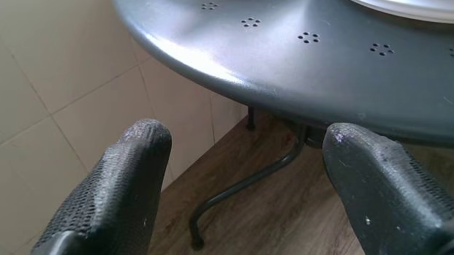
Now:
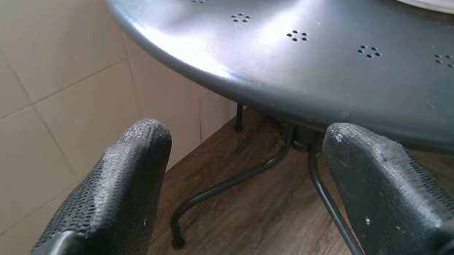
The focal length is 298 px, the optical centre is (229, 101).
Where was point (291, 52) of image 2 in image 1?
[303, 54]
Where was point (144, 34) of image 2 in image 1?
[157, 45]
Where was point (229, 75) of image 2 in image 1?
[244, 81]
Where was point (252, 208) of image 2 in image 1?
[269, 206]
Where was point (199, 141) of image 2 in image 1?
[213, 142]
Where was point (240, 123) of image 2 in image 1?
[252, 123]
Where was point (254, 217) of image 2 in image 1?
[272, 215]
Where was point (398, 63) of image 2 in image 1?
[411, 60]
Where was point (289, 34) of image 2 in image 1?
[300, 36]
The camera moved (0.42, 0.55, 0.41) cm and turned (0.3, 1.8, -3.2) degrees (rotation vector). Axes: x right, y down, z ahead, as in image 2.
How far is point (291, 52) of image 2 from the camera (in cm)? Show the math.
In image 1: (303, 54)
Lens distortion: small
Corrected for the turn = (303, 54) rotated by (-0.3, -1.8, 3.2) degrees = (296, 60)
Parallax in y = 60 - 52 = 8 px, too small to triangulate
Depth by eye: about 21.7 cm
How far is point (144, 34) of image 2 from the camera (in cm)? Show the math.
In image 1: (157, 45)
Lens distortion: small
Corrected for the turn = (157, 45) rotated by (-0.3, -1.8, 3.2) degrees = (150, 42)
Parallax in y = 42 - 34 = 8 px, too small to triangulate
Depth by eye: about 24.4 cm
